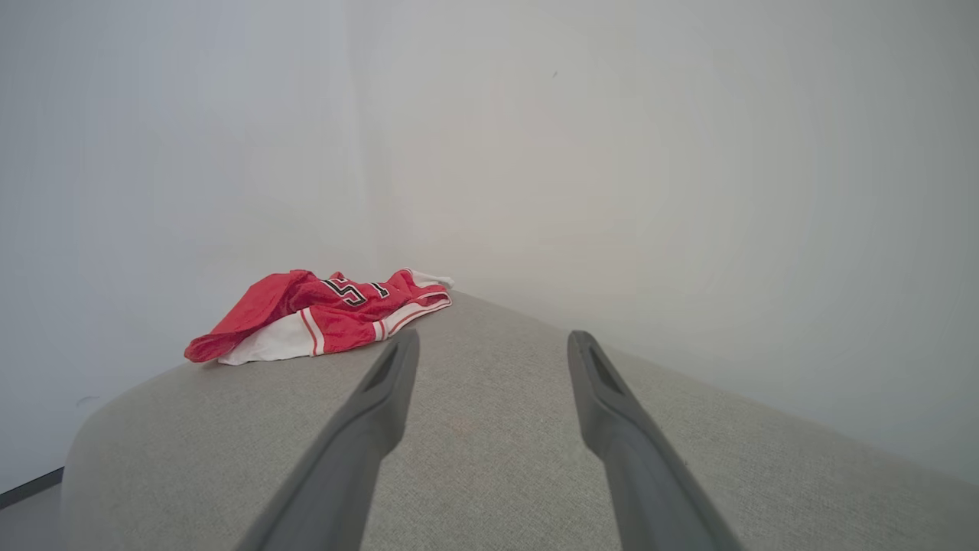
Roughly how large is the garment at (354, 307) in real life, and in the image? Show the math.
Physical size ~ 31.3 cm
Endpoints: (218, 323), (449, 296)
Apparent size = sqrt((449 - 218)**2 + (323 - 296)**2) = 233 px
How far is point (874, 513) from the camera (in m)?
0.251
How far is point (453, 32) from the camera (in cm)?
69.2
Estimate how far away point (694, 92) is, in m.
0.477
